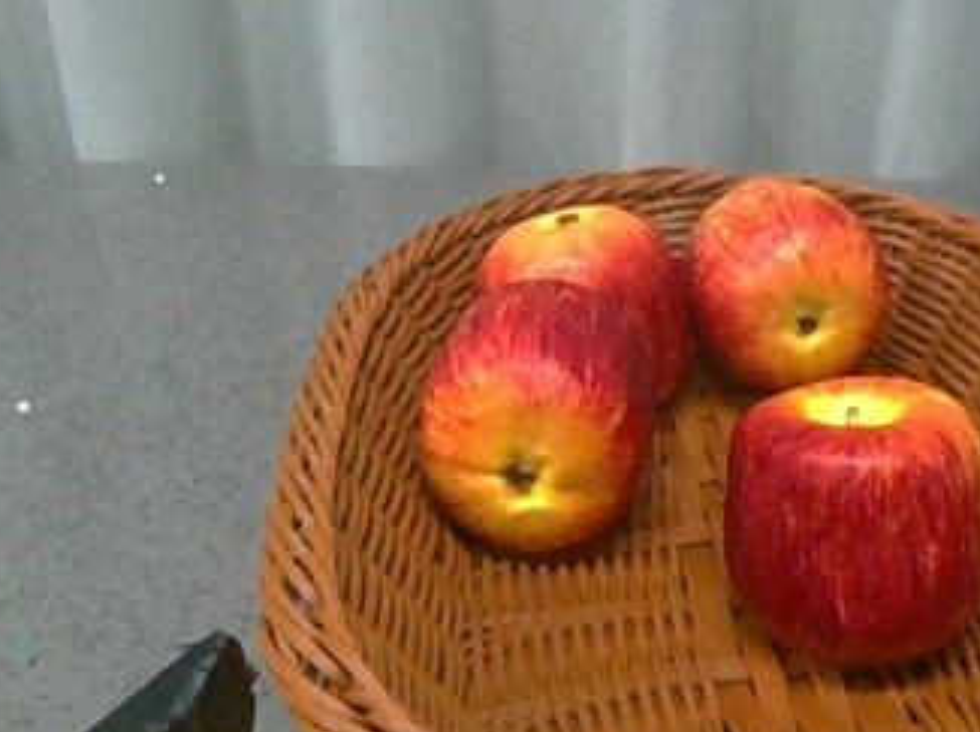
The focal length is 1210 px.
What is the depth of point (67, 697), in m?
0.307
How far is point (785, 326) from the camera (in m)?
0.380
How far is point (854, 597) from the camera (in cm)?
27.2
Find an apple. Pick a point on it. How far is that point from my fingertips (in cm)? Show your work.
Where the fingertips would meet: at (732, 653), depth ~ 10.2 cm
Apple: at (857, 525), depth ~ 26.8 cm
Ahead = object depth - fingertip depth = 26.8 - 10.2 = 16.6 cm
Right of the fingertips ~ 4.3 cm
Down from the fingertips ~ 0.7 cm
Distance = sqrt(ahead**2 + right**2 + down**2) = sqrt(16.6**2 + 4.3**2 + 0.7**2) = 17.2 cm
